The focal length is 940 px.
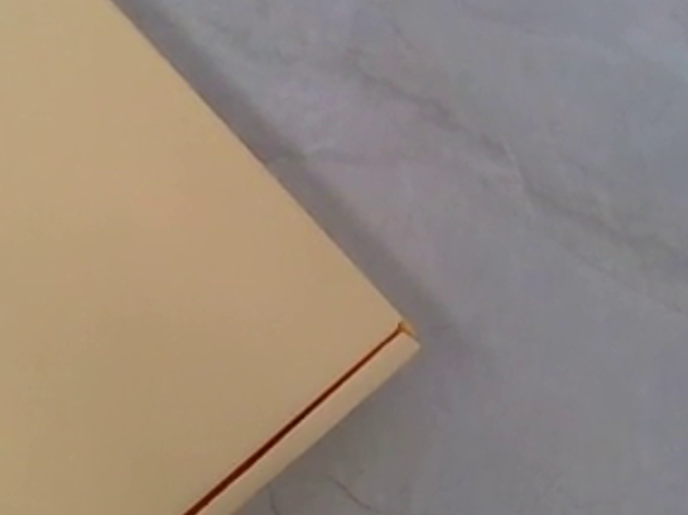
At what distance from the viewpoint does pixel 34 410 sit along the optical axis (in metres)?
0.18

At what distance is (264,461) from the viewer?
189mm

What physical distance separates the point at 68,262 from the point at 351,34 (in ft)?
0.41

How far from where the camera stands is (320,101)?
0.27 meters

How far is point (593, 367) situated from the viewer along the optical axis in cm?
26.3

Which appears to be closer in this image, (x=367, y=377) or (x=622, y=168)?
(x=367, y=377)

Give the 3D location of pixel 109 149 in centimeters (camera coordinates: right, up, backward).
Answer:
(-5.2, 2.4, -20.6)

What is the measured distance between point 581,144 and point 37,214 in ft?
0.54

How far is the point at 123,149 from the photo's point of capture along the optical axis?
0.680 ft

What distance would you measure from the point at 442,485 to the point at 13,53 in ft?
0.48

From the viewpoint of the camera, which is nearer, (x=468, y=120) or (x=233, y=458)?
(x=233, y=458)

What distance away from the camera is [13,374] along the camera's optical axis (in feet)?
0.60

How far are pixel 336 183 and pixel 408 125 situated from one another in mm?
30

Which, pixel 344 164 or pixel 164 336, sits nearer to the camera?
pixel 164 336

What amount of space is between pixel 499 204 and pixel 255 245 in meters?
0.09

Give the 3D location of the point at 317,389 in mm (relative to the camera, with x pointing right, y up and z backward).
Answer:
(-6, -28, -199)

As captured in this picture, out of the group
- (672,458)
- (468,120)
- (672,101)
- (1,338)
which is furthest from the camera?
(672,101)

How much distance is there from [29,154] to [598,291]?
0.16 m

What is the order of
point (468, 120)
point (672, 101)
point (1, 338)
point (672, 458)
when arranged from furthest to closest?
point (672, 101), point (468, 120), point (672, 458), point (1, 338)

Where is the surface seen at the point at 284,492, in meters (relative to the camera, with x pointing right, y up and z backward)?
(-0.015, -0.058, -0.228)

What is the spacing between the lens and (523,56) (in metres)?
0.30

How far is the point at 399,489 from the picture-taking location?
0.24m

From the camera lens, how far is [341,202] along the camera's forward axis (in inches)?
10.35
